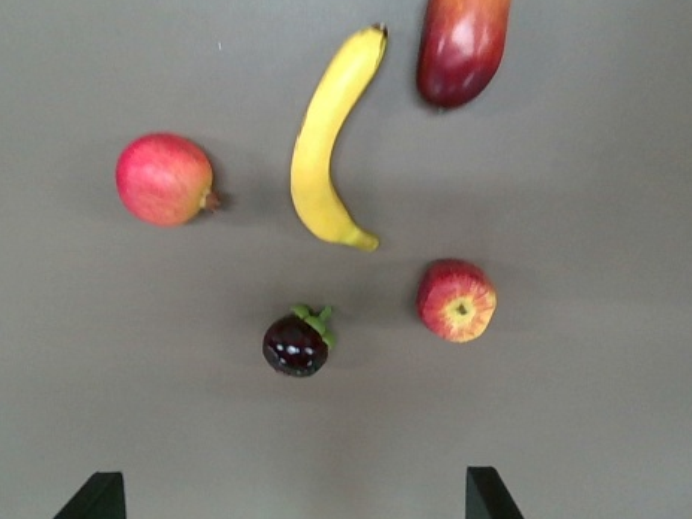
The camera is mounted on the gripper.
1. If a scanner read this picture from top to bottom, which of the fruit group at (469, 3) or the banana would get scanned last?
the banana
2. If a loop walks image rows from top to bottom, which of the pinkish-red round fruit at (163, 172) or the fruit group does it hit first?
the fruit group
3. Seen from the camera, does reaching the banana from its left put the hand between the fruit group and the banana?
no
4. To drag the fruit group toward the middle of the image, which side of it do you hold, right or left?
left
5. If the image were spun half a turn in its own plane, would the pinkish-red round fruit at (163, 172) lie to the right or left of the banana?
right
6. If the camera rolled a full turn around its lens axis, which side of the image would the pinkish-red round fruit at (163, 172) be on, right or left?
left
